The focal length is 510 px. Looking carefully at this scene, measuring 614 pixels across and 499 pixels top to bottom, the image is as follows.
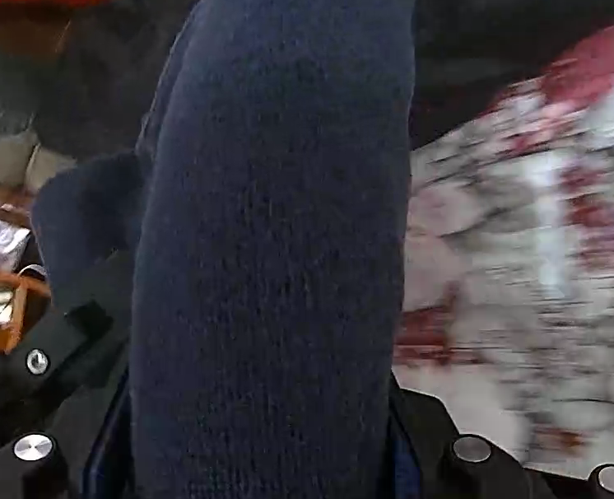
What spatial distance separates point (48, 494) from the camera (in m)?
0.070

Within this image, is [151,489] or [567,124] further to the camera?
[567,124]

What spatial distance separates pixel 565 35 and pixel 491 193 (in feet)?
0.283

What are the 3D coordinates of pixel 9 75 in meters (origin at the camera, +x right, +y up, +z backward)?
(-0.369, 0.215, -0.524)

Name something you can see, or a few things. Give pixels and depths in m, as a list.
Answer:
- navy sock (275, 238): 0.091 m

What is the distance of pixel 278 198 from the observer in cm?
9.2

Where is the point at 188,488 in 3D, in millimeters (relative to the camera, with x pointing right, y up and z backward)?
(-21, -45, -85)

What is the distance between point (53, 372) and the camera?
0.130m

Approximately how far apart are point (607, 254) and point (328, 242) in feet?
0.522

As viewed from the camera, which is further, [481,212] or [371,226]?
[481,212]

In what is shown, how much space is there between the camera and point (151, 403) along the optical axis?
3.54 inches

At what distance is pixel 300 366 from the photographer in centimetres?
8.8

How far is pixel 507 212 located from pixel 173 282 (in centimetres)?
18.5

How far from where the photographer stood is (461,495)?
78 mm

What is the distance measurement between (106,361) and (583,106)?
224 millimetres

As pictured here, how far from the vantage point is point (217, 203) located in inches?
3.63

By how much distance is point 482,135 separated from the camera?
249mm
